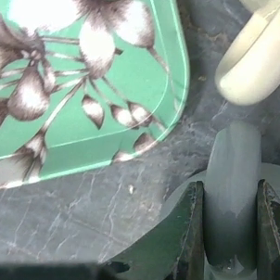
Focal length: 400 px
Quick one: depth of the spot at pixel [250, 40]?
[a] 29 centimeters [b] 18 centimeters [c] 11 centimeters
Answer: b
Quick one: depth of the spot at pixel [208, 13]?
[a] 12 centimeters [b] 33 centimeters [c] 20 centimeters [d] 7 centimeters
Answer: c
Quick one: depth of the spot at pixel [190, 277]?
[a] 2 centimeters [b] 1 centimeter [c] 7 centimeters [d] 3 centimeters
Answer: c
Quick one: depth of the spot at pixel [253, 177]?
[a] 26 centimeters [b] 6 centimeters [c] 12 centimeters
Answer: c
